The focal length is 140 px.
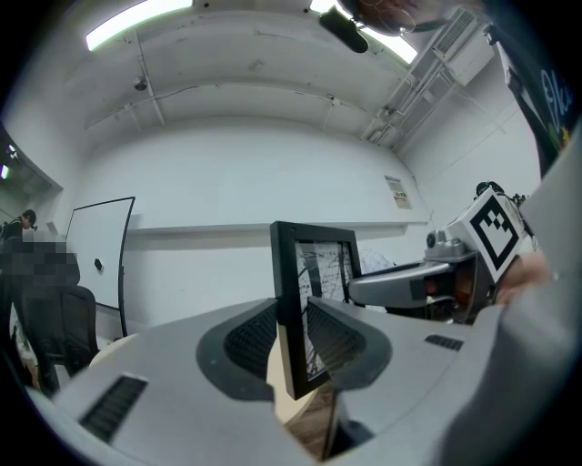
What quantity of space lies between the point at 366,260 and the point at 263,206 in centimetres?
102.6

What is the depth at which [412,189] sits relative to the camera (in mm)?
1965

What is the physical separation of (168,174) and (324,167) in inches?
68.74

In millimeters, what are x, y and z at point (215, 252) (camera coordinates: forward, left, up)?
(1111, 671, -180)

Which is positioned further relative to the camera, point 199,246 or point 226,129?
point 226,129

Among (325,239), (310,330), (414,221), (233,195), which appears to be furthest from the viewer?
(414,221)

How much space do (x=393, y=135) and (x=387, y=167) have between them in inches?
30.94

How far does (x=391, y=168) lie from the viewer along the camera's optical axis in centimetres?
198.6

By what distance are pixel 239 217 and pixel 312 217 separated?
2.116ft

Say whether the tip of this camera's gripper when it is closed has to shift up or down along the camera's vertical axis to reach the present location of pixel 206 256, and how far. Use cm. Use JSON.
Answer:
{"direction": "down", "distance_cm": 15.8}

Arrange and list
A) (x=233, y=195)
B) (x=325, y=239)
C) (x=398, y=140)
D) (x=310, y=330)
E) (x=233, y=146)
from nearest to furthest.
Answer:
(x=310, y=330), (x=325, y=239), (x=233, y=195), (x=233, y=146), (x=398, y=140)

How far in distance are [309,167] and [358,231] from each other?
3.040 ft

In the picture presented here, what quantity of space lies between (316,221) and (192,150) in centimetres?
160.2

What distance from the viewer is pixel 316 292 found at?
0.389ft

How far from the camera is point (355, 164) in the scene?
1.723 m

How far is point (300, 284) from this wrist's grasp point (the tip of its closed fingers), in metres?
0.009

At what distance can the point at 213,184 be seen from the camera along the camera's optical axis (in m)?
1.150

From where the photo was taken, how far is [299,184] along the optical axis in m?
1.359

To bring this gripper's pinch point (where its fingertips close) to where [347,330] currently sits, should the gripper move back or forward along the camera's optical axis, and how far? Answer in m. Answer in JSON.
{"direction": "back", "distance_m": 0.043}

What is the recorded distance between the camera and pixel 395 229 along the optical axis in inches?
64.63

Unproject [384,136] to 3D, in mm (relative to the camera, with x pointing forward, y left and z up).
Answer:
(1977, -1758, 1821)

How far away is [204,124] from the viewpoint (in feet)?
4.588

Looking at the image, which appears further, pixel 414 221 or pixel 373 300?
pixel 414 221

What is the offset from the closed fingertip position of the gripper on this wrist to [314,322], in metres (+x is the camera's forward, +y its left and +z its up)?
(-0.012, -0.011, -0.020)

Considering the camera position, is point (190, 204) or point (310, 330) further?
point (190, 204)

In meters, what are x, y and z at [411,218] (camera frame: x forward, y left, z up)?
(1.664, -1.805, 0.200)

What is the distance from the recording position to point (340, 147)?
5.861 ft
